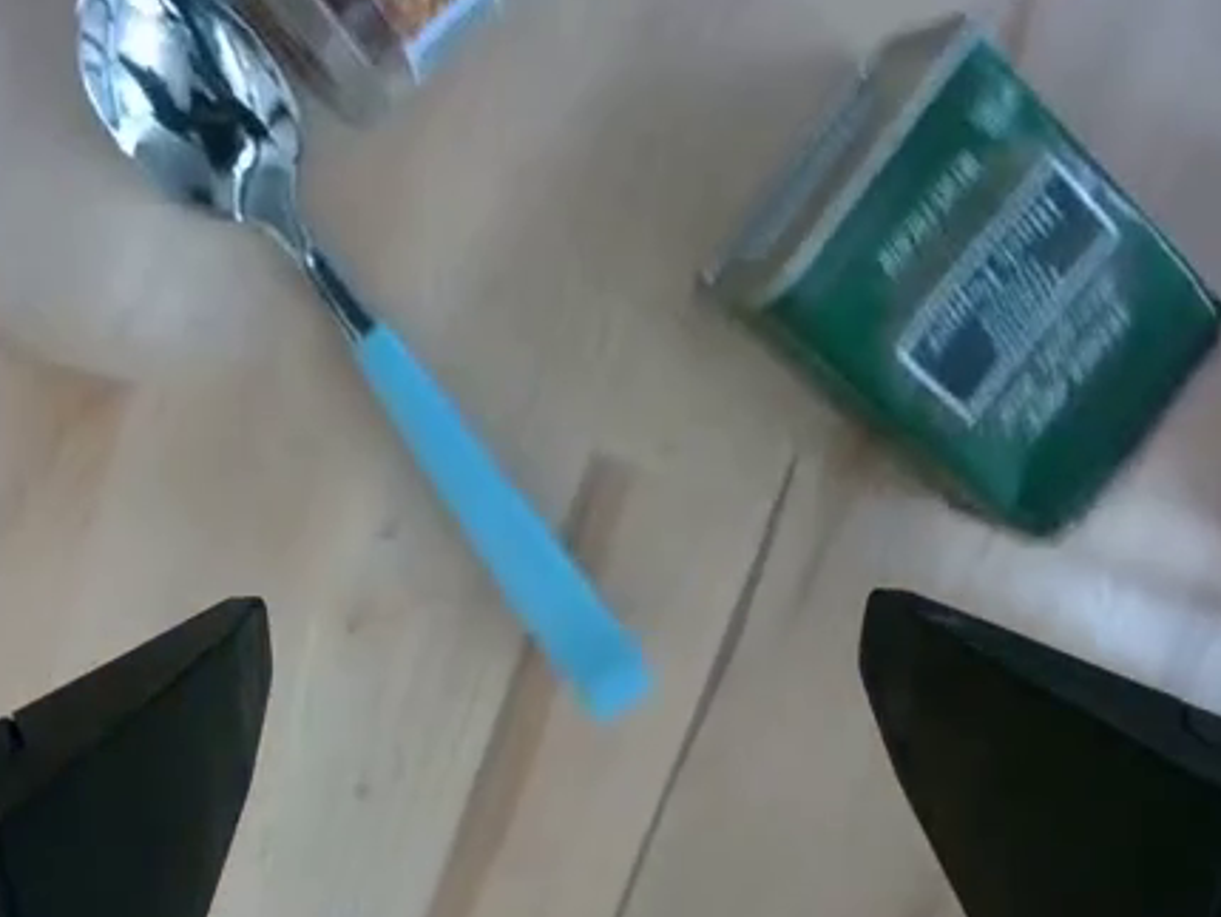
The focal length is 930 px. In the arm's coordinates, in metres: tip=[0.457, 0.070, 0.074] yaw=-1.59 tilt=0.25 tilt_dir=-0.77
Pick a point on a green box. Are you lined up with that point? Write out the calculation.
Green box: pixel (972, 268)
Going straight down, the gripper lands at: (498, 526)
Error right in the picture ≈ 0.080 m
Error up in the picture ≈ 0.048 m
Picture right, in the arm's axes = (cos(yaw), sin(yaw)) = (cos(-1.59), sin(-1.59)) = (-0.019, -1.000)
Picture up, in the arm's axes = (-sin(yaw), cos(yaw)) = (1.000, -0.019)
Move = error right × picture right + error up × picture up = 0.080 × (-0.019, -1.000) + 0.048 × (1.000, -0.019) = (0.046, -0.081) m
Target = tip + move = (0.457, 0.070) + (0.046, -0.081) = (0.503, -0.011) m
Distance to move = √(0.046² + (-0.081)²) = 0.093 m
Lined up (within 0.02 m)? 0.093 ≥ 0.02, so no
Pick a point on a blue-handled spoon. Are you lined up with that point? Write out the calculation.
Blue-handled spoon: pixel (421, 449)
Going straight down, the gripper lands at: (498, 526)
Error right in the picture ≈ -0.014 m
Error up in the picture ≈ 0.014 m
Picture right, in the arm's axes = (cos(yaw), sin(yaw)) = (cos(-1.59), sin(-1.59)) = (-0.019, -1.000)
Picture up, in the arm's axes = (-sin(yaw), cos(yaw)) = (1.000, -0.019)
Move = error right × picture right + error up × picture up = -0.014 × (-0.019, -1.000) + 0.014 × (1.000, -0.019) = (0.014, 0.014) m
Target = tip + move = (0.457, 0.070) + (0.014, 0.014) = (0.471, 0.084) m
Distance to move = √(0.014² + 0.014²) = 0.01980 m
Lined up (within 0.02 m)? 0.01980 < 0.02, so yes
